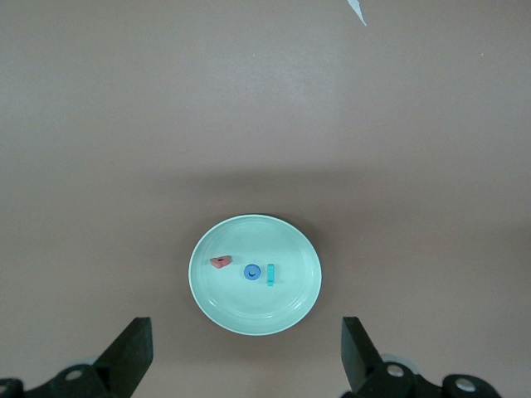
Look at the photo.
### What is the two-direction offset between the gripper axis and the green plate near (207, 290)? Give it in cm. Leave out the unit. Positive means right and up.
(-8.5, -10.3)

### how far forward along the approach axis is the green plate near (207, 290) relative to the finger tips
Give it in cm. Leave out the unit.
32.6

